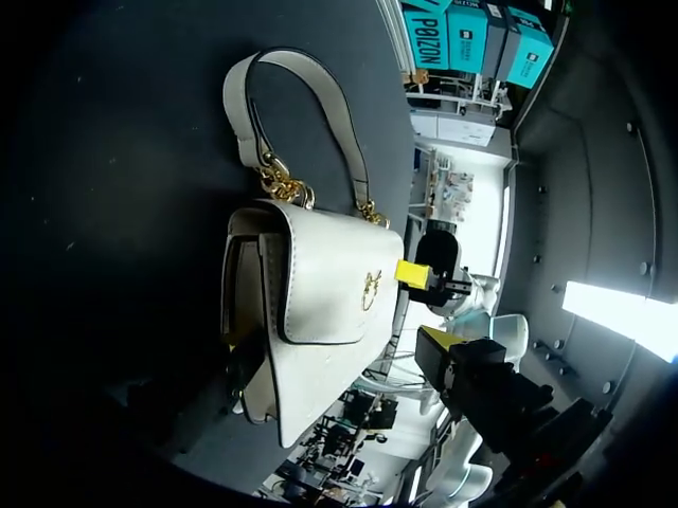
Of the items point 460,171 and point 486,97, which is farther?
point 460,171

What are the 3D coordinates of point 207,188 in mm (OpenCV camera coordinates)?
(-56, -27, 81)

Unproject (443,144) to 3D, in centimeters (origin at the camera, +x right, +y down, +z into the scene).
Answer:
(223.2, -229.8, 401.0)

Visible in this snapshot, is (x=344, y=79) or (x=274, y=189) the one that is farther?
(x=344, y=79)

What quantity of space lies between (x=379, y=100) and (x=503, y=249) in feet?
17.82

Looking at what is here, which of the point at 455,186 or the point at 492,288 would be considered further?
the point at 455,186

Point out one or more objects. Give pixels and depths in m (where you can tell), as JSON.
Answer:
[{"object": "gold emblem", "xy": [371, 289]}, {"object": "handle", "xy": [238, 106], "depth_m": 0.073}]

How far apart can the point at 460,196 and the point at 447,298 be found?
5.29 metres

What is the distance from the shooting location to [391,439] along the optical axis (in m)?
4.70

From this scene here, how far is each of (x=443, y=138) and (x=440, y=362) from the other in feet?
16.44

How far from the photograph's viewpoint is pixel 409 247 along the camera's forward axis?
1.13 metres

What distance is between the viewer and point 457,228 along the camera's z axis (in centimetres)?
470.3

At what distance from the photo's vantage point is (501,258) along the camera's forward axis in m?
4.22

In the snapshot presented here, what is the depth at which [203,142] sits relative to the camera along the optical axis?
0.07 m

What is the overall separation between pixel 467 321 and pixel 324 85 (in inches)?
17.69

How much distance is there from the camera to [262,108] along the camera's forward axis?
0.10m

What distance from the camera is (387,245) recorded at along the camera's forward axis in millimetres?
193

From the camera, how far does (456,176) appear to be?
4.60m
